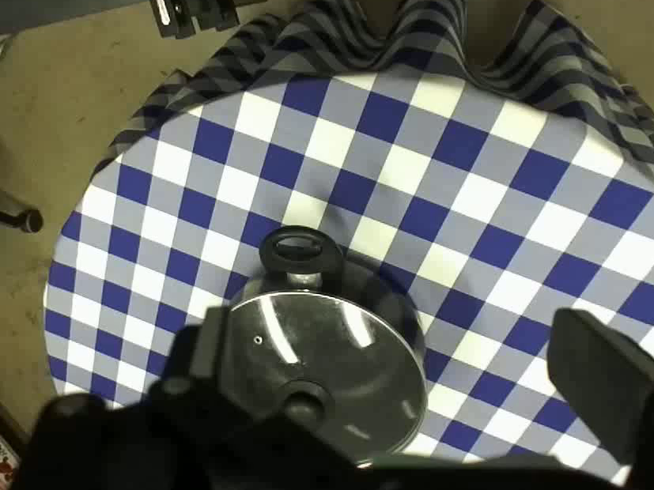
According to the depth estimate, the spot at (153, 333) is 30.6 inches from the camera.
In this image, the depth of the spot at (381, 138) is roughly 23.5 inches.
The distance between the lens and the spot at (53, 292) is 30.6 inches.
